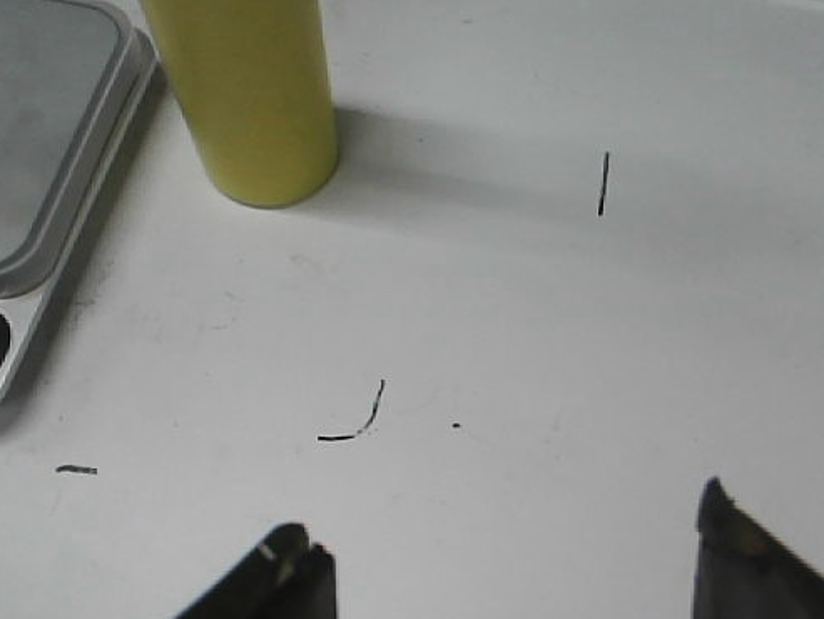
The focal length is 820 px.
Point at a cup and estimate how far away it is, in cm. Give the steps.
Position in the image: (238, 32)
Edges: (173, 92), (326, 72)
Apparent size = √((326 - 173)² + (92 - 72)²) = 154 px
Real size ≈ 5.9 cm
Distance = focal length × real size / apparent size = 820 × 5.9 / 154 = 31.4 cm
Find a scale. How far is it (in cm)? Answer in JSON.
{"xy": [59, 69], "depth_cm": 35.7}
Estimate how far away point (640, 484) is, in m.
0.34
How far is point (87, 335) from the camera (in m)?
0.35
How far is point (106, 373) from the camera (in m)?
0.34
